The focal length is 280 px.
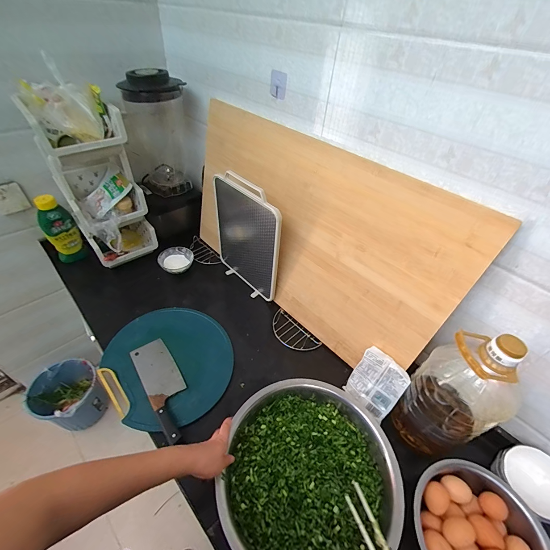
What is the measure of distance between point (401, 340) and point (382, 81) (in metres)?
0.545

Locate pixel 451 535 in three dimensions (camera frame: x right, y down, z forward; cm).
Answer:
(32.3, 47.6, 51.3)

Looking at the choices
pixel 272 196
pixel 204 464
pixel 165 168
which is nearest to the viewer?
pixel 204 464

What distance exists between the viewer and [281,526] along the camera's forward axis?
50.9cm

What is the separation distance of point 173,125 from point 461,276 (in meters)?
1.024

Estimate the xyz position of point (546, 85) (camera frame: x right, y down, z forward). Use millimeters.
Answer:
(370, -258, 382)

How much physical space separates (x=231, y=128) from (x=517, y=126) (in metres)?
0.706

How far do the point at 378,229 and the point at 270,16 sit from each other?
542mm

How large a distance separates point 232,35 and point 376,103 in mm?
468

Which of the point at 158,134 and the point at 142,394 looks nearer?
the point at 142,394

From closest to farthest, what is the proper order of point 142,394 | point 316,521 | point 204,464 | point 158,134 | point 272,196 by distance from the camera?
point 204,464
point 316,521
point 142,394
point 272,196
point 158,134

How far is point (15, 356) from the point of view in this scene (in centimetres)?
119.6

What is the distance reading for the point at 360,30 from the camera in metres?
0.515

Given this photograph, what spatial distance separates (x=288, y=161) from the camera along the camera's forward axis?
75.7 cm

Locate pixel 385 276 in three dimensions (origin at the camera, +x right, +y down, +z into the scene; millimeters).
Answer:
(253, 3, 640)

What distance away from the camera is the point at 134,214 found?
918 mm

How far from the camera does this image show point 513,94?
0.408 m

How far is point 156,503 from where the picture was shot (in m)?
1.128

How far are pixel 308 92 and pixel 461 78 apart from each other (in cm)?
32.0

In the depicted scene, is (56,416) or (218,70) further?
(56,416)

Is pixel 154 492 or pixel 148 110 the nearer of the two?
pixel 148 110

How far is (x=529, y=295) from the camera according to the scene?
19.83 inches

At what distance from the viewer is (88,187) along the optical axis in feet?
3.328
